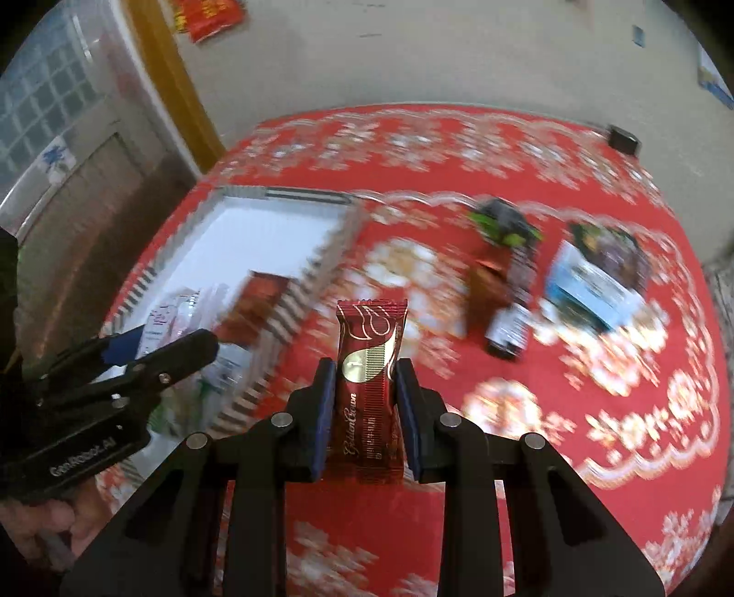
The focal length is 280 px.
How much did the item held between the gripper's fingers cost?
The photo doesn't show a price, so I can't tell what it cost.
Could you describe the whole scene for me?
A black gripper holds a shiny dark red packet over a table with a red, floral-patterned covering. To the left is a white-bottomed box with striped sides and several packaged items in it, and more small items lie on the right side of the table. A pale wall and part of a door are visible behind.
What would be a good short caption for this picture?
Robot gripper holding a wrapped snack
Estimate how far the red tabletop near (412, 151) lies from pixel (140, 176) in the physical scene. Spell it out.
Sixty-one centimetres
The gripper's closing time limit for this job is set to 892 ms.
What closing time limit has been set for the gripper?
892 ms
